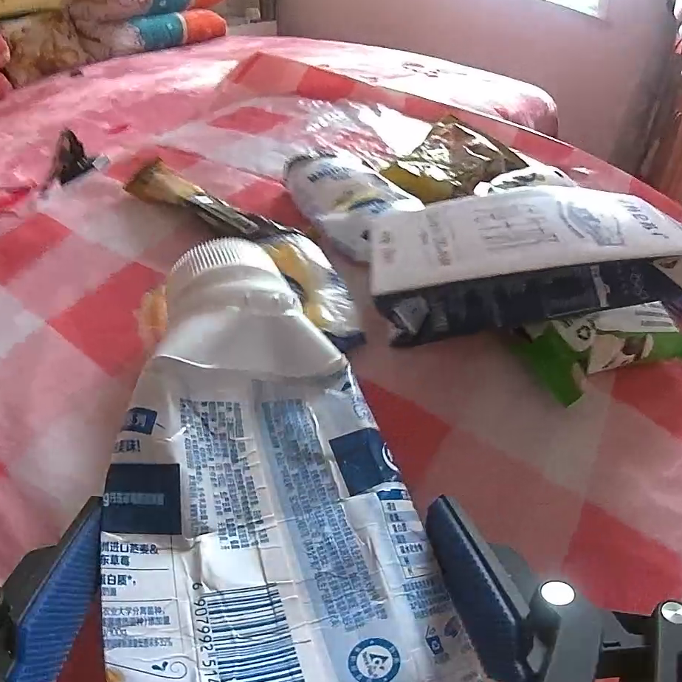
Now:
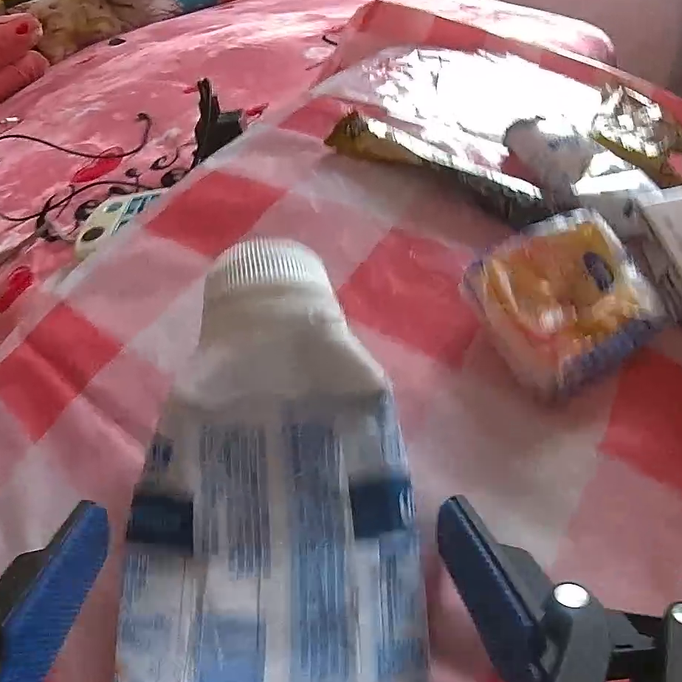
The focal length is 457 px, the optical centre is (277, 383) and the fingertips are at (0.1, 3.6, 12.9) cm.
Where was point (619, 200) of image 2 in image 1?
[364, 222]
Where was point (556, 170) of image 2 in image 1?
[310, 201]
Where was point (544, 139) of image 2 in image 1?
[307, 173]
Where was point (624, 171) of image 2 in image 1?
[403, 198]
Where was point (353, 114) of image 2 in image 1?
[156, 162]
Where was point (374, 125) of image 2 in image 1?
[164, 171]
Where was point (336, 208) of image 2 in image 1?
[98, 243]
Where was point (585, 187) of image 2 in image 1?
[339, 213]
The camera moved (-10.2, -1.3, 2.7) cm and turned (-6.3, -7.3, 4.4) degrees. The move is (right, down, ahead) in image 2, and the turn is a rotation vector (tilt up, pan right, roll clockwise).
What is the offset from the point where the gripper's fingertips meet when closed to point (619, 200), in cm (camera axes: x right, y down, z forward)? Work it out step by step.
In image 1: (364, 222)
Lens distortion: too large to triangulate
Depth ≈ 15.3 cm
Right of the camera ≈ 15.8 cm
Down from the camera ≈ -8.4 cm
From the fingertips = (right, down, depth) − fingertips = (15.8, -8.4, 15.3) − (0.1, 3.6, 12.9) = (15.7, -12.0, 2.4) cm
Would the fingertips close on that exact spot? no
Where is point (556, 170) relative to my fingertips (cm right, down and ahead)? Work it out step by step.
In image 1: (310, 201)
Lens distortion: too large to triangulate
Depth ≈ 17.2 cm
Right of the camera ≈ 13.5 cm
Down from the camera ≈ -10.2 cm
From the fingertips = (right, down, depth) − fingertips = (13.5, -10.2, 17.2) − (0.1, 3.6, 12.9) = (13.4, -13.8, 4.3) cm
Would the fingertips close on that exact spot? no
